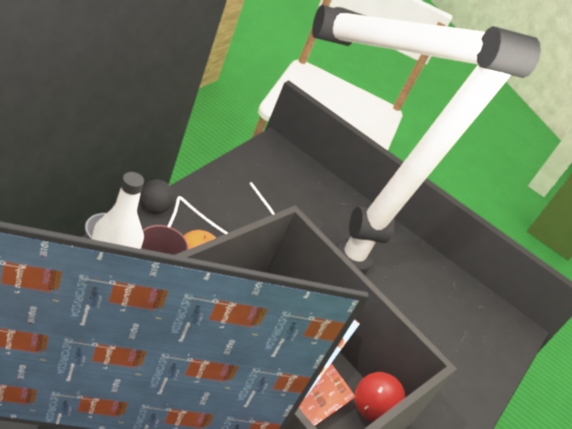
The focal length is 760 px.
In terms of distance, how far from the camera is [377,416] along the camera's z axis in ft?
4.084

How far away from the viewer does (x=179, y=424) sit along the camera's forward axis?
1.041 metres

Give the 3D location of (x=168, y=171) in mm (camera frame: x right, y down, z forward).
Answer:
(-324, -118, 2090)

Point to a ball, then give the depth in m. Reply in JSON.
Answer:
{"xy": [157, 197], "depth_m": 1.444}

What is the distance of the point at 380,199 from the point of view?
4.670 ft

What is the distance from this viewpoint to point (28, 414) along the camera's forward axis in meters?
1.006

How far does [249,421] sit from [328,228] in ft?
2.154

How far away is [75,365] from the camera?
936mm

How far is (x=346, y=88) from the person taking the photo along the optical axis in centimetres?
272.8

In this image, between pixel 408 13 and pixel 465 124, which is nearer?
pixel 465 124

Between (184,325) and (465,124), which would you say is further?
(465,124)

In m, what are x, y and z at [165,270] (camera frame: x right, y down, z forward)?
(-0.131, 0.060, 0.825)

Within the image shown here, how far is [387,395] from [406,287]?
383mm

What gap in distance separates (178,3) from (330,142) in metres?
0.454

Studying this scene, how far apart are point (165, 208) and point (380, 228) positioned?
1.366 ft

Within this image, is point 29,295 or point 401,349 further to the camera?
point 401,349

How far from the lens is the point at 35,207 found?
65.02 inches

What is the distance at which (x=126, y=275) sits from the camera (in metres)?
0.827
